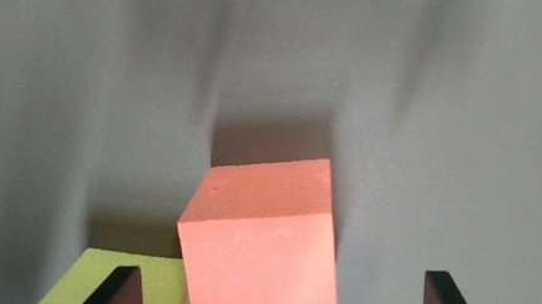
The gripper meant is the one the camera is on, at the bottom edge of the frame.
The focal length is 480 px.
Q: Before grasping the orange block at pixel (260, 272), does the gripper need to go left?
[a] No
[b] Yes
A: b
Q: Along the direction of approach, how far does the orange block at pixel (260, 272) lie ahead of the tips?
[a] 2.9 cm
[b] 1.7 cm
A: b
